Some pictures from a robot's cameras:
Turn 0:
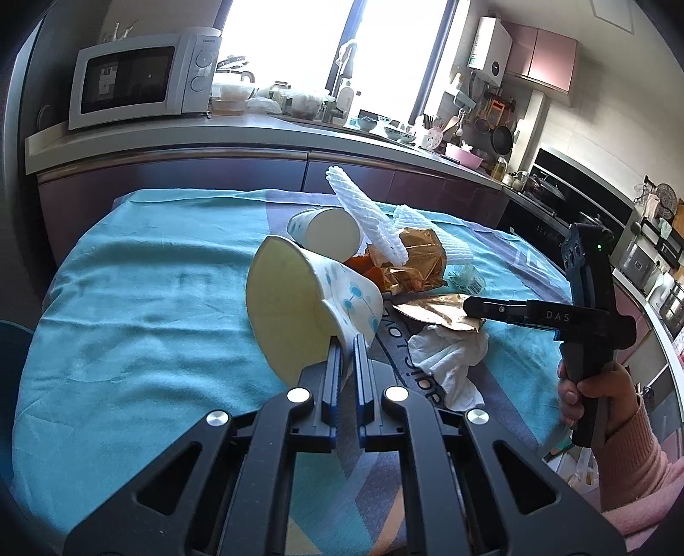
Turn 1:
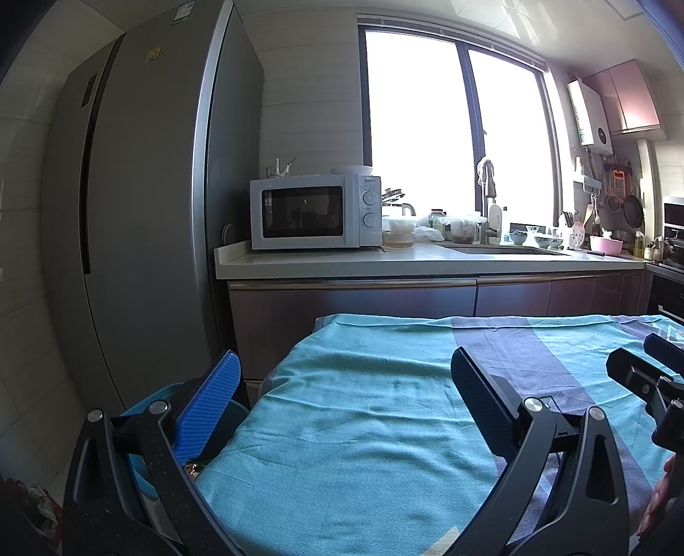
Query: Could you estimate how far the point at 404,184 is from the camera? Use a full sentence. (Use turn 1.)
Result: The distance between the lens and the point at 404,184 is 130.3 cm.
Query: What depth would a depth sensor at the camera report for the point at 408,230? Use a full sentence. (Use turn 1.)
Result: The point at 408,230 has a depth from the camera of 98.9 cm.
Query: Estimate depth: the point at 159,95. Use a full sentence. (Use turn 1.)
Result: The distance between the lens and the point at 159,95 is 46.8 cm.
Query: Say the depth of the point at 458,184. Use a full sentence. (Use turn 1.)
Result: The z-distance from the camera to the point at 458,184 is 131.6 cm.
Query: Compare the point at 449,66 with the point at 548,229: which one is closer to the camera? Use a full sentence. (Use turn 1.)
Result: For the point at 449,66 versus the point at 548,229, closer to the camera is the point at 449,66.
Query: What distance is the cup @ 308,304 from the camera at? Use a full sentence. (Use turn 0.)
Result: The distance between the lens and the cup @ 308,304 is 11.8 cm.
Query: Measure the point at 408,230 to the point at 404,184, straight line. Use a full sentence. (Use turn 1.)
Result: The straight-line distance between the point at 408,230 and the point at 404,184 is 44.1 cm.
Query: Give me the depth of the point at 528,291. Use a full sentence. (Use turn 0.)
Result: Looking through the camera, the point at 528,291 is about 36.5 cm away.
